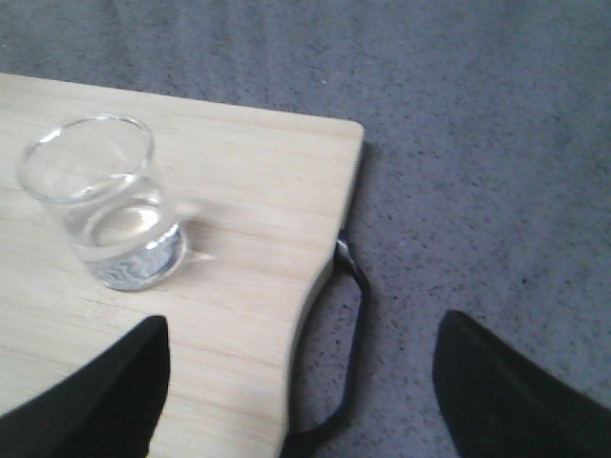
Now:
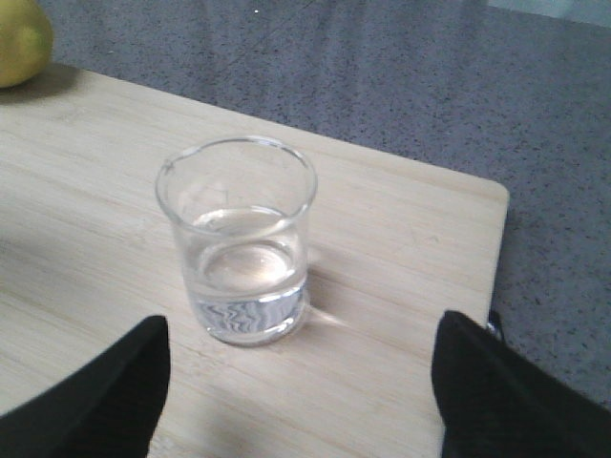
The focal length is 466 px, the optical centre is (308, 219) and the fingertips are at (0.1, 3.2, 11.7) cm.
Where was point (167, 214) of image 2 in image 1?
[31, 194]
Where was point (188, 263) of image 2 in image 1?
[70, 231]
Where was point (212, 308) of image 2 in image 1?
[100, 264]
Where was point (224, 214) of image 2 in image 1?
[93, 184]
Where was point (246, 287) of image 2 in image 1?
[123, 242]
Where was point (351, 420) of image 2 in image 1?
[223, 330]
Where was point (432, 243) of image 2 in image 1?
[296, 182]
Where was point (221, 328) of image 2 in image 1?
[114, 280]
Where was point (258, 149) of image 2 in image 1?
[102, 124]
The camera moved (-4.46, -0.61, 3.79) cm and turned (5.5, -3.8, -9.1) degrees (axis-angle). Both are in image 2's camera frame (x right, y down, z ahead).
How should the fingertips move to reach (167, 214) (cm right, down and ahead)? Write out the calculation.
Match in image 1: (31, 194)
Lens distortion: small
Without the rotation = (31, 194) rotated by (-5.5, 3.8, 9.1) degrees = (76, 199)
Shift in x = 76 - 167 = -91 px
Pixels from centre = 76 - 308 = -232 px
Depth = (focal length · move right - pixels from centre · move ahead) / shift = (466 · (-4.46) - (-232) · 3.79) / (-91) = (-2078.36 - (-879.28)) / (-91) = -1199.08 / (-91) = 13.2 cm
Right of the camera = (x - centre x) · depth / focal length = (167 - 308) · 13.2 / 466 = -4.0 cm
Down from the camera = (y - centre y) · depth / focal length = (214 - 219) · 13.2 / 466 = -0.1 cm
From the fingertips = (right, down, depth) - fingertips = (-4.0, -0.1, 13.2) - (0.1, 3.2, 11.7) = (-4.1, -3.3, 1.5) cm
Between the fingers? no
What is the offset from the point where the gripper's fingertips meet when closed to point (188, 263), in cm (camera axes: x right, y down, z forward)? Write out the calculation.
Match in image 1: (70, 231)
Lens distortion: small
Without the rotation = (70, 231) rotated by (-5.5, 3.8, 9.1) degrees = (105, 240)
Shift in x = 105 - 188 = -83 px
Pixels from centre = 105 - 308 = -203 px
Depth = (focal length · move right - pixels from centre · move ahead) / shift = (466 · (-4.46) - (-203) · 3.79) / (-83) = (-2078.36 - (-769.37)) / (-83) = -1308.99 / (-83) = 15.8 cm
Right of the camera = (x - centre x) · depth / focal length = (188 - 308) · 15.8 / 466 = -4.1 cm
Down from the camera = (y - centre y) · depth / focal length = (263 - 219) · 15.8 / 466 = 1.5 cm
From the fingertips = (right, down, depth) - fingertips = (-4.1, 1.5, 15.8) - (0.1, 3.2, 11.7) = (-4.2, -1.7, 4.1) cm
Between the fingers? no
